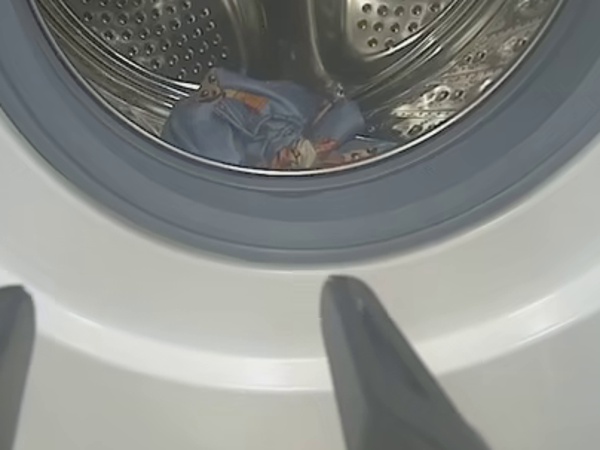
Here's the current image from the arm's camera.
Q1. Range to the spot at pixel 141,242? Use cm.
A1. 38.5 cm

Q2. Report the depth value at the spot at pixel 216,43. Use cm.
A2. 67.3 cm

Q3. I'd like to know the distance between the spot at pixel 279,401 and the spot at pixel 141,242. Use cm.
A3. 12.9 cm

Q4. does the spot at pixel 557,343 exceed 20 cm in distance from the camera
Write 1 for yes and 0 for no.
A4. 1

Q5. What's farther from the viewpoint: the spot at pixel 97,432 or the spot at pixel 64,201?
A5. The spot at pixel 97,432

